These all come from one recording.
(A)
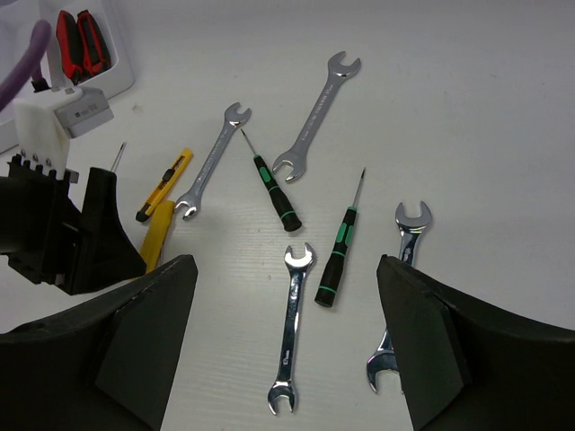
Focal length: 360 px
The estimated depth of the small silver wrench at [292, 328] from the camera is 31.3 centimetres.
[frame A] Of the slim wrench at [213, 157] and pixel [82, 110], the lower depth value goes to pixel [82, 110].
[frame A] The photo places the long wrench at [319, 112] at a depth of 39.9 centimetres.
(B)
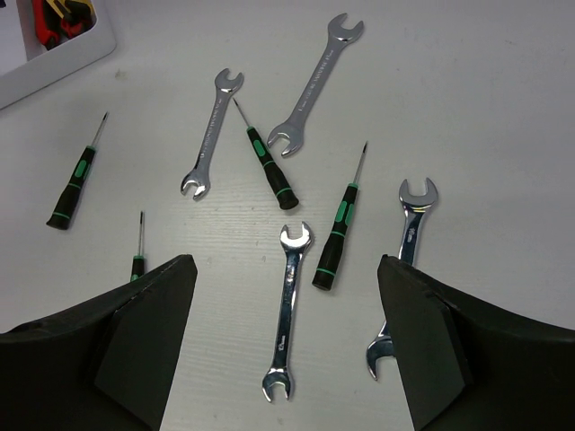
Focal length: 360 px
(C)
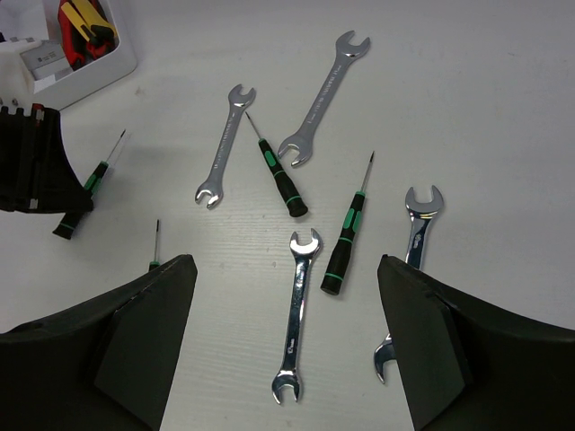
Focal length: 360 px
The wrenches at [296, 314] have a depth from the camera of 30.5 centimetres.
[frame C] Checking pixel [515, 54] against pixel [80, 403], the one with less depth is pixel [80, 403].
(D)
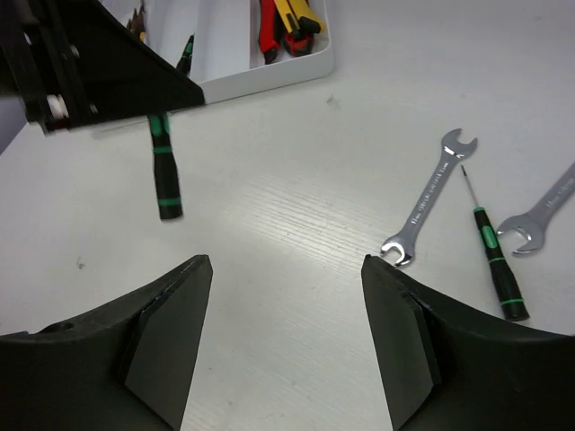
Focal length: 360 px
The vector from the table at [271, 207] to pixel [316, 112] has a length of 12.9 centimetres.
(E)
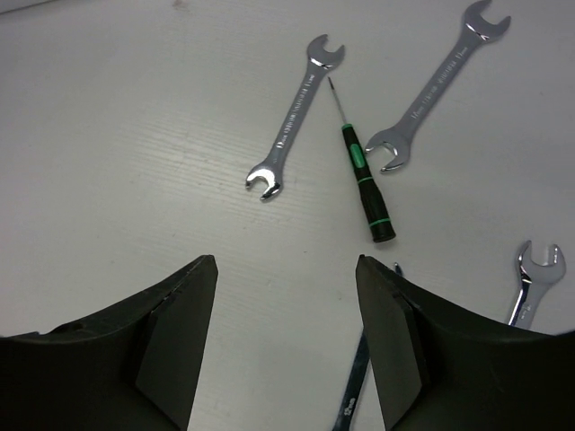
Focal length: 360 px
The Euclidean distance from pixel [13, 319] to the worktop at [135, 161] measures 15.6 centimetres.
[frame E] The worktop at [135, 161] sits 29.8 centimetres from the camera.
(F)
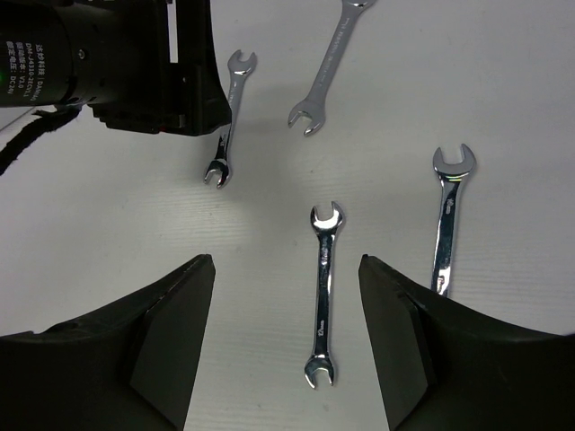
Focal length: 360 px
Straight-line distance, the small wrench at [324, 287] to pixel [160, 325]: 21.0 centimetres.
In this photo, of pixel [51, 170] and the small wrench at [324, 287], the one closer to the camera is the small wrench at [324, 287].
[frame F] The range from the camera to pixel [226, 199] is 33.8 centimetres.
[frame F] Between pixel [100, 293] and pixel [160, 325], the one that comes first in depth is pixel [160, 325].
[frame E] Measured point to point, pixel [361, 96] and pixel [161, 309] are 25.8 centimetres apart.
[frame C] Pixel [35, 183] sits 31.4 centimetres from the camera.
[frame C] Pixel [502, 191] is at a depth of 30.4 centimetres.
